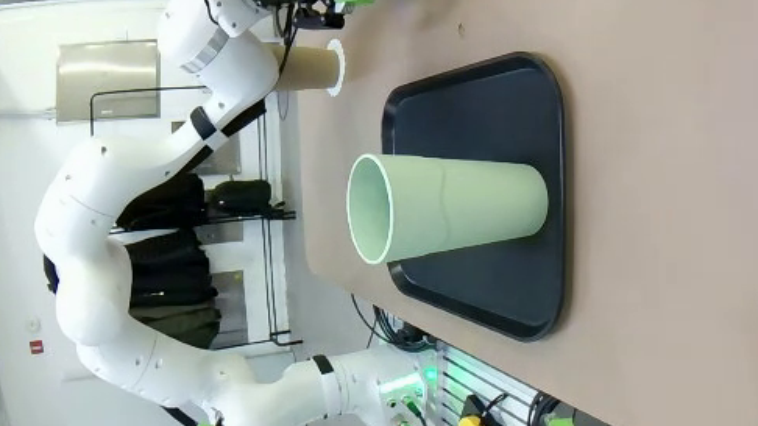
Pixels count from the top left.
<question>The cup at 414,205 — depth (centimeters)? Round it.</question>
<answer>41</answer>
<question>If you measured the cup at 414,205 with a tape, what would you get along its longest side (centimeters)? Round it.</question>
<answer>17</answer>
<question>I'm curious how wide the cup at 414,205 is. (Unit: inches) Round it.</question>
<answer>3</answer>
